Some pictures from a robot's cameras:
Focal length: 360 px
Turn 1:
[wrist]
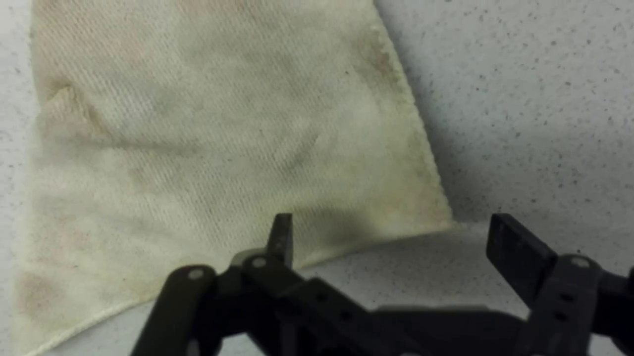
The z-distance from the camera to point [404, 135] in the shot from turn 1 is 17.6 cm.
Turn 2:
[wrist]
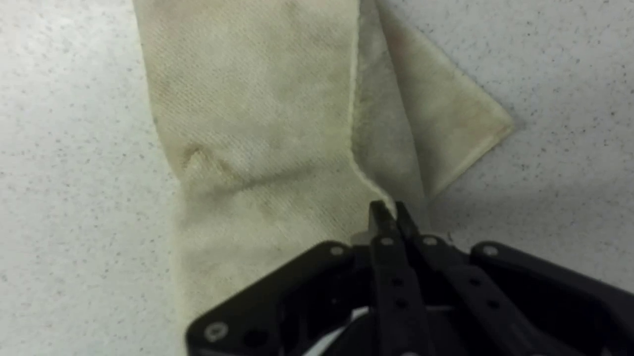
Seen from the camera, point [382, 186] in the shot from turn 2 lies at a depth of 19.4 cm.
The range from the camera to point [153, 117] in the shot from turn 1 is 17.5 cm.
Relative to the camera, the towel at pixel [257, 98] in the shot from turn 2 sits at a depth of 19.5 cm.
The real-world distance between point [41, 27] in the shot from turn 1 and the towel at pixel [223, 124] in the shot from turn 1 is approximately 9.0 cm.
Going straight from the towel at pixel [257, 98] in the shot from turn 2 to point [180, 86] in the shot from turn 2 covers 4.1 cm.
